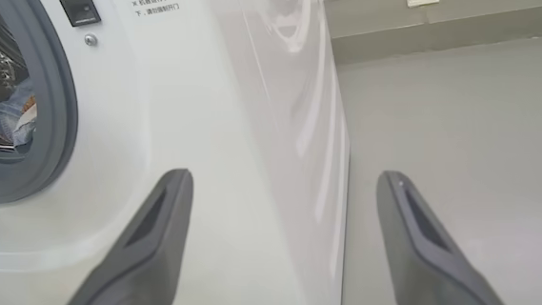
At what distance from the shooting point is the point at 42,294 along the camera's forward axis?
0.51 meters

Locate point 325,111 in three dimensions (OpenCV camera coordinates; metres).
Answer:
(0.067, -0.050, 0.574)

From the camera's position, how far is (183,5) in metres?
0.26

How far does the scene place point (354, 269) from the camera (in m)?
0.63

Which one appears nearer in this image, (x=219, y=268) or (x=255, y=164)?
(x=255, y=164)

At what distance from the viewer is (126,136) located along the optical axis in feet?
1.16

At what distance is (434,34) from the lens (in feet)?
3.05

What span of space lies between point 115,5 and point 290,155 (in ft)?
0.63

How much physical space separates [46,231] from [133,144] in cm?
16.9

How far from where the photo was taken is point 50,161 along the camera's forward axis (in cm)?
38.6

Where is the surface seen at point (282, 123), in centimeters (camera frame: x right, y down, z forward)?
(0.9, -2.3, 37.7)

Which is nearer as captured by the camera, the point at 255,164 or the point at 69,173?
the point at 255,164

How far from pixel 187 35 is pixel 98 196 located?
0.656 ft

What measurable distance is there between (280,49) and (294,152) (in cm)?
9.2

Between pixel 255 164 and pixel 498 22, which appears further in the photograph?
pixel 498 22

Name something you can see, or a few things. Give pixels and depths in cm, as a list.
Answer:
- gasket [43,52]: 31.6 cm

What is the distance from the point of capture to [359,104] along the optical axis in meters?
0.90

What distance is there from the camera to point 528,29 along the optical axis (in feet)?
2.91
